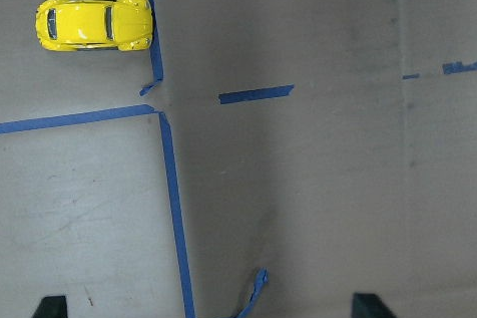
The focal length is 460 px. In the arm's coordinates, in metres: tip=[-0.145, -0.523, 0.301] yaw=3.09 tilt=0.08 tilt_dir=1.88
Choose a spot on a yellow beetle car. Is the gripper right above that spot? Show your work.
Yellow beetle car: at (69, 25)
Spot straight below the gripper: (179, 134)
Error right in the image ~ -0.097 m
Error up in the image ~ 0.106 m
Image right, in the arm's axes = (cos(yaw), sin(yaw)) = (cos(3.09), sin(3.09)) = (-0.999, 0.052)
Image up, in the arm's axes = (-sin(yaw), cos(yaw)) = (-0.052, -0.999)
Move = error right * image right + error up * image up = -0.097 * (-0.999, 0.052) + 0.106 * (-0.052, -0.999) = (0.091, -0.111) m
Goal = tip + move = (-0.145, -0.523) + (0.091, -0.111) = (-0.054, -0.634) m
Distance to move = sqrt(0.091**2 + (-0.111)**2) = 0.144 m
Lined up (within 0.02 m)? 0.144 >= 0.02, so no
